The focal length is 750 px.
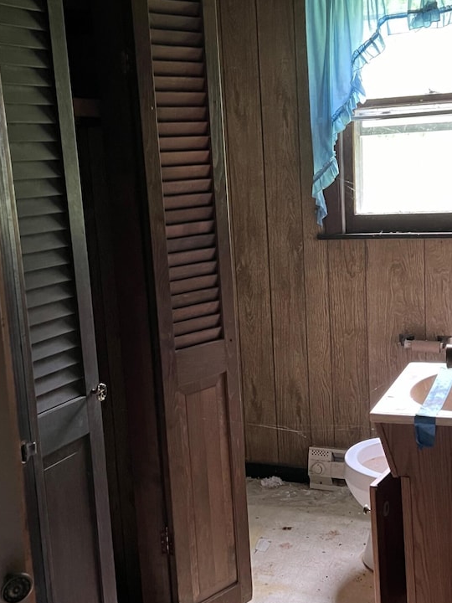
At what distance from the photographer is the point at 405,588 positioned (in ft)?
6.93

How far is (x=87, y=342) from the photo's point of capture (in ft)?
5.82

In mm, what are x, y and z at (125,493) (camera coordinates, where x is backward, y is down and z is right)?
(-2303, 592, -308)

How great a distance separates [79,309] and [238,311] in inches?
66.2

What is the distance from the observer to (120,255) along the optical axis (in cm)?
209

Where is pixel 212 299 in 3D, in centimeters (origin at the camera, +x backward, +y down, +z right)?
(-222, -1, -4)

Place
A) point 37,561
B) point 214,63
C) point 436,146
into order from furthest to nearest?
point 436,146, point 214,63, point 37,561

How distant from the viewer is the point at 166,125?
2.07 m

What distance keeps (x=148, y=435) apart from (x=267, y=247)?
1345 millimetres

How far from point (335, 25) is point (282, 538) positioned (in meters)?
2.01

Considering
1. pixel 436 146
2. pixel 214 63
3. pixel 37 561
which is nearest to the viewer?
pixel 37 561

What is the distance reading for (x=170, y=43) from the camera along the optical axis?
2.06 metres

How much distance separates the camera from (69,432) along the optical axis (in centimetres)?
173

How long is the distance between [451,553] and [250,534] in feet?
3.92

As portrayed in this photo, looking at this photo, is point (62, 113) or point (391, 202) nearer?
point (62, 113)

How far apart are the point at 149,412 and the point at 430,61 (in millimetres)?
1772

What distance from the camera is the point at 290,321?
329 centimetres

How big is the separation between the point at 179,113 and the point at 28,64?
1.97ft

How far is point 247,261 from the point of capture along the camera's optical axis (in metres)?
3.32

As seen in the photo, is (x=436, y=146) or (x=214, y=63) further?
(x=436, y=146)

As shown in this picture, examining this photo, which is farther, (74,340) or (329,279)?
(329,279)

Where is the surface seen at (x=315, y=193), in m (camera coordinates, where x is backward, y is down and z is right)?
(-3.08, -0.45, 0.37)

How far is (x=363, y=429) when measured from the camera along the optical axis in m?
3.23
